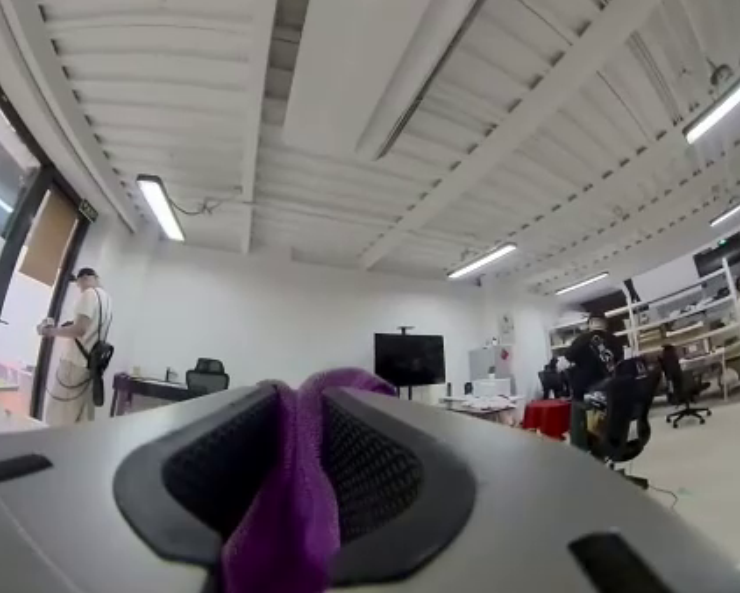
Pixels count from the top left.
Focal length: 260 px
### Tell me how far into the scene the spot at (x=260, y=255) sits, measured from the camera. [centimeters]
That's 367 cm.

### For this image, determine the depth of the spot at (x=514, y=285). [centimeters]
It's roughly 543 cm from the lens.

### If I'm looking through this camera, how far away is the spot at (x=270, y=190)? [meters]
It's roughly 2.45 m from the lens.

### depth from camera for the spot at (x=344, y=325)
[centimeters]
The spot at (x=344, y=325) sits about 409 cm away.

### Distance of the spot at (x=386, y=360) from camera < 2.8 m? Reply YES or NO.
NO

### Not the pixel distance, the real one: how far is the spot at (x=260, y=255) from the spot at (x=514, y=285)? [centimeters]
Best guess: 494 cm.

